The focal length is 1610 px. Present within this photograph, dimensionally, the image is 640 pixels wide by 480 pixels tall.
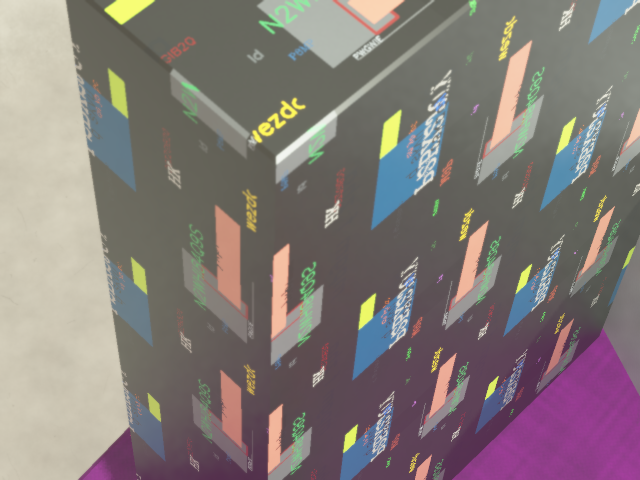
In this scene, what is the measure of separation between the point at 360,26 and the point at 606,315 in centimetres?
30.8

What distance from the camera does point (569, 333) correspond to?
1.798 ft

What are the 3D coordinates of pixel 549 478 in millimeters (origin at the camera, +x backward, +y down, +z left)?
(-563, 83, -80)

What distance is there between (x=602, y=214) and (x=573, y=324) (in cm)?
7.9

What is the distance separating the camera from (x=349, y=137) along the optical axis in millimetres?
292

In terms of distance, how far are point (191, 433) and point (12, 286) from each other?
1245mm

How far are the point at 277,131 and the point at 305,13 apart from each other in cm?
2.7

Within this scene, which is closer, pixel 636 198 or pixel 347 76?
pixel 347 76

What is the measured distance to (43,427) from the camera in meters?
1.553

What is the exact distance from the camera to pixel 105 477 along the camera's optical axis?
55.7 centimetres

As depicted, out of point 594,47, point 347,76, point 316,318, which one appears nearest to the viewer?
point 347,76

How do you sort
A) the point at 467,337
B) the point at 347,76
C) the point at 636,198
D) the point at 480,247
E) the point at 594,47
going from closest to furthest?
1. the point at 347,76
2. the point at 594,47
3. the point at 480,247
4. the point at 467,337
5. the point at 636,198

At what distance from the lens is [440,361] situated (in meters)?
0.444

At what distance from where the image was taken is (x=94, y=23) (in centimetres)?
29.6

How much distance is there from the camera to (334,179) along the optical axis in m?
0.300

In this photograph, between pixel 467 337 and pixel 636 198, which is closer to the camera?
pixel 467 337

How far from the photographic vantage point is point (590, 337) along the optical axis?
58.0cm

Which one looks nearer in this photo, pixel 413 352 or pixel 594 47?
pixel 594 47

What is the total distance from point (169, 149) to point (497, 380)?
23.1 cm

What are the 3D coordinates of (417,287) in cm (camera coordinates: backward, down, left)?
(-38.3, 1.1, -2.3)

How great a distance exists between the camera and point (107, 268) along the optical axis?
382mm

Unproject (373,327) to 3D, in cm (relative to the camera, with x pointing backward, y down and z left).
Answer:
(-37.7, 2.0, -1.3)

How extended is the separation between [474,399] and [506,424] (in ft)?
0.221
